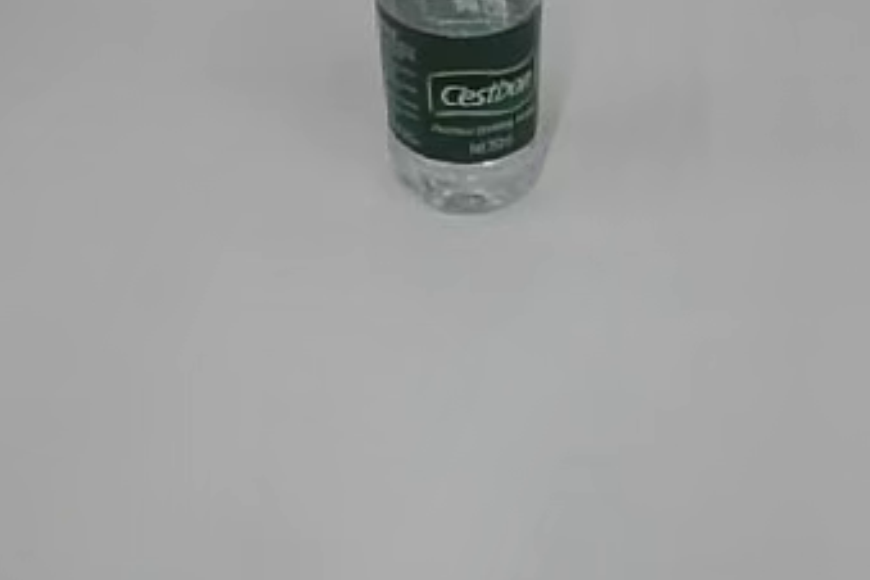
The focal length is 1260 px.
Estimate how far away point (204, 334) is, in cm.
44.9
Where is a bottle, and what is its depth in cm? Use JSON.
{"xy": [460, 62], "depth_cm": 43.6}
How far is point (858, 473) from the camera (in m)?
0.420
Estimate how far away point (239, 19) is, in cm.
56.3
